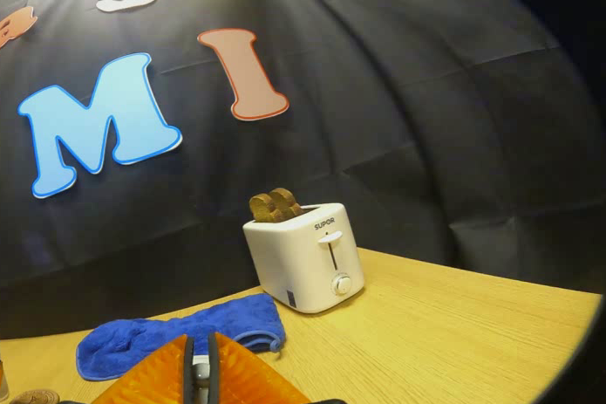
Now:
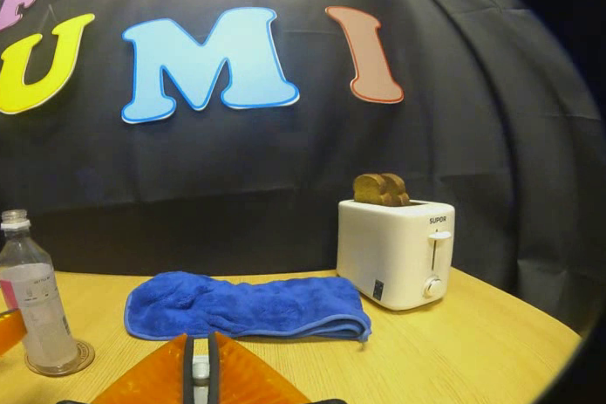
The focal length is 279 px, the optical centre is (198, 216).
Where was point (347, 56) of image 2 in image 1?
[224, 81]
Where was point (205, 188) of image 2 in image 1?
[119, 241]
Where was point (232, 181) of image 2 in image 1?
[141, 230]
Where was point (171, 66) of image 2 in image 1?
[64, 135]
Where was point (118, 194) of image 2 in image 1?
[48, 262]
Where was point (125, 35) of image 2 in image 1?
[20, 109]
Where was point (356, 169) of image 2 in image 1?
[253, 189]
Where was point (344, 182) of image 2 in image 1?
[244, 205]
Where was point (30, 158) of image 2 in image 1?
out of view
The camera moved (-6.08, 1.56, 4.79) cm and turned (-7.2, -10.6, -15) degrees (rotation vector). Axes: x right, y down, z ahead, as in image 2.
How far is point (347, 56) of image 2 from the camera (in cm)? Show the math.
In image 1: (224, 81)
Lens distortion: too large to triangulate
Estimated depth ≈ 40.2 cm
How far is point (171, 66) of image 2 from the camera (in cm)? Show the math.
In image 1: (64, 135)
Lens distortion: too large to triangulate
Estimated depth ≈ 43.5 cm
